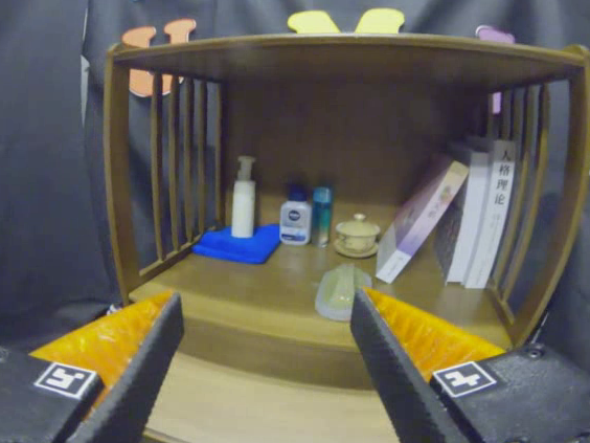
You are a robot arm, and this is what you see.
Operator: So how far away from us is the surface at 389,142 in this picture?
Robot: 60.3 cm
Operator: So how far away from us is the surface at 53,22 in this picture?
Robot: 78.0 cm
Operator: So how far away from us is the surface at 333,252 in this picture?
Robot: 64.6 cm
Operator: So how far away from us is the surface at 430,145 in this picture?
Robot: 58.6 cm
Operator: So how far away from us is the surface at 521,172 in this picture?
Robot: 39.3 cm
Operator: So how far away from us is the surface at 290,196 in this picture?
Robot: 64.9 cm
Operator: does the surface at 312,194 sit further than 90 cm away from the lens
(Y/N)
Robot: N
